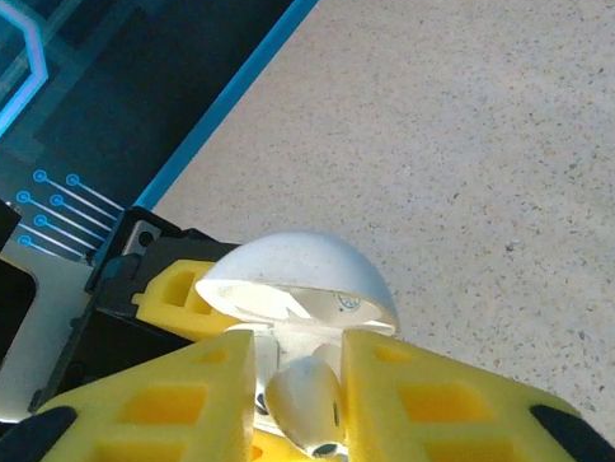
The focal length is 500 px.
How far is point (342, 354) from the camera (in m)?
0.091
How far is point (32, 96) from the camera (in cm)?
65.5
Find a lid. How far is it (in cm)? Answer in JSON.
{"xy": [305, 279], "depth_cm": 9.6}
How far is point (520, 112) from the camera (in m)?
0.398
